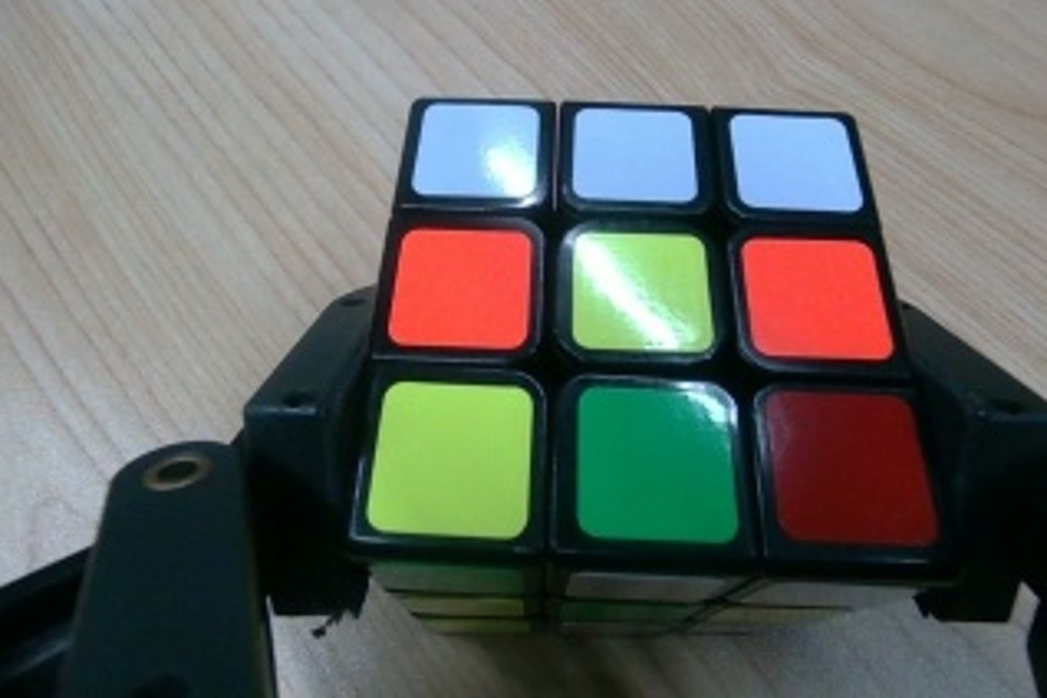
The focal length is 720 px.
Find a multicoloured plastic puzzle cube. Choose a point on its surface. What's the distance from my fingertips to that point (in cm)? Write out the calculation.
Where the fingertips would meet: pixel (598, 357), depth ≈ 11.2 cm
Multicoloured plastic puzzle cube: pixel (643, 330), depth ≈ 7.3 cm
Forward = object depth - fingertip depth = 7.3 - 11.2 = -3.9 cm
Right of the fingertips ≈ 0.1 cm
Down from the fingertips ≈ -0.6 cm
Total distance = sqrt(forward^2 + right^2 + down^2) = sqrt((-3.9)^2 + 0.1^2 + (-0.6)^2) = 3.9 cm
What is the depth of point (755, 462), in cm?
6.6
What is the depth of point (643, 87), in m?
0.173
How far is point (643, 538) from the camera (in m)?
0.063
